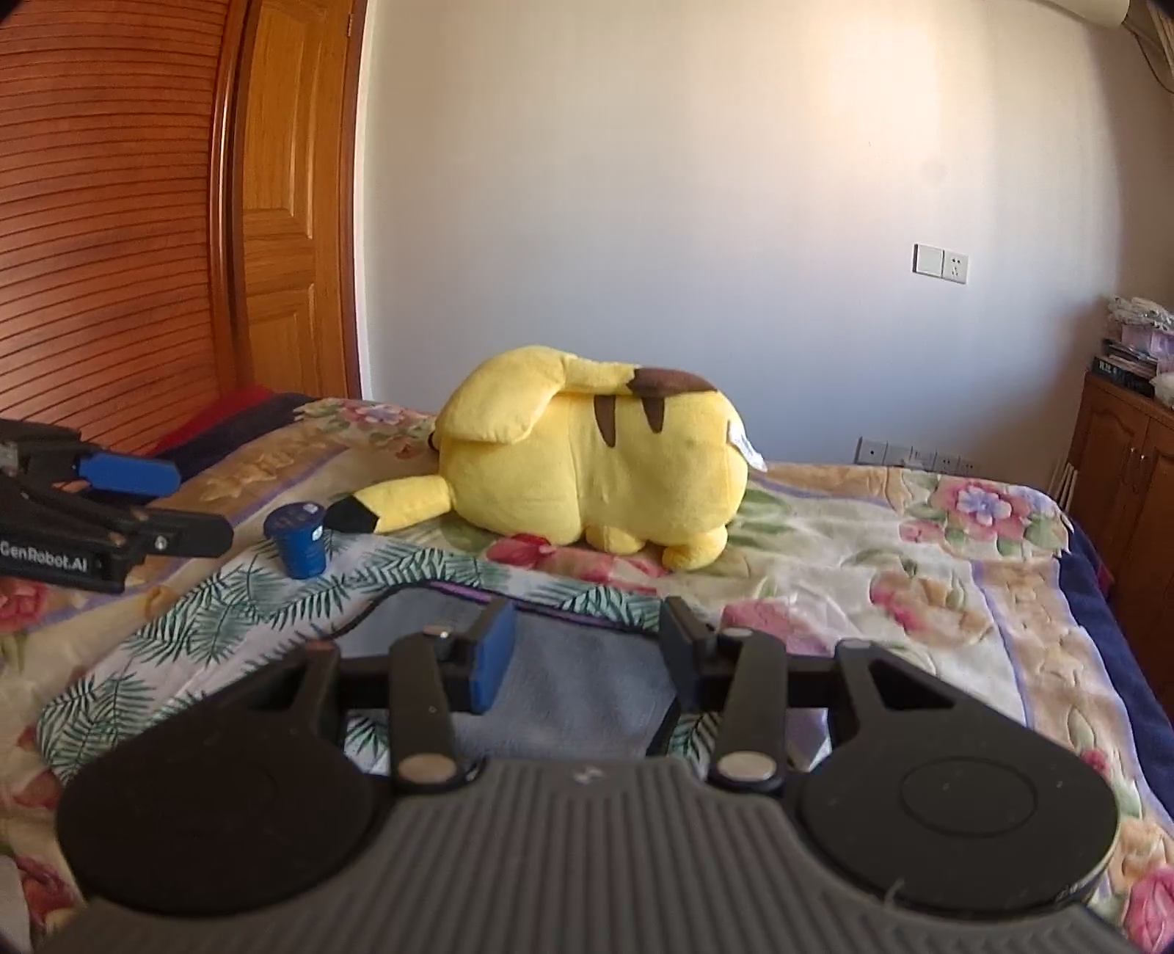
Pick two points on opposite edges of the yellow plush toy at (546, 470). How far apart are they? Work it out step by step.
True size ≈ 22.1 cm
Edge pixels: (539, 536), (560, 351)
Size in the image = √((560 − 539)² + (536 − 351)²) = 186 px
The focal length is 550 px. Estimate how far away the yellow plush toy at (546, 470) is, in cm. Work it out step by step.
Distance = focal length × true size / size in the image = 550 × 22.1 / 186 = 65.3 cm
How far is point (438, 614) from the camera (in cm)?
47.8
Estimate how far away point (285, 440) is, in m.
0.814
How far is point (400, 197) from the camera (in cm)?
162.6
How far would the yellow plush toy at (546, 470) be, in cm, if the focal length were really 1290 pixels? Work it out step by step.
Distance = focal length × true size / size in the image = 1290 × 22.1 / 186 = 153.3 cm
